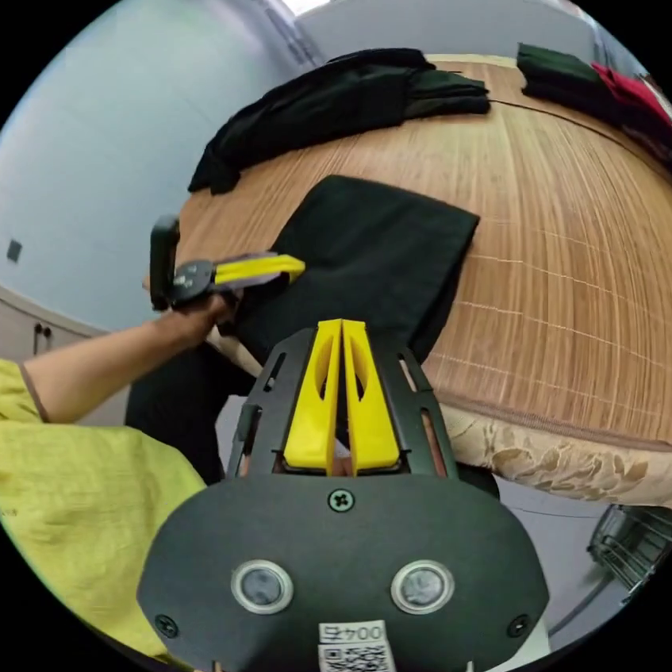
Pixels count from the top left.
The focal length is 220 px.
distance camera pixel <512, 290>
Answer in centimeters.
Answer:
21.4 cm
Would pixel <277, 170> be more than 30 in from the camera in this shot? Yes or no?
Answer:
no
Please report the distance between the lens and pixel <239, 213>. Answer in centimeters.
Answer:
50.5 cm
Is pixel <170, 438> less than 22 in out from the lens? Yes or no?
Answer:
yes
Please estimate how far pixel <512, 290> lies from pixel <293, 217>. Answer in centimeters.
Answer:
36.0 cm
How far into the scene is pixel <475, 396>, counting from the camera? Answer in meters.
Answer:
0.205 m
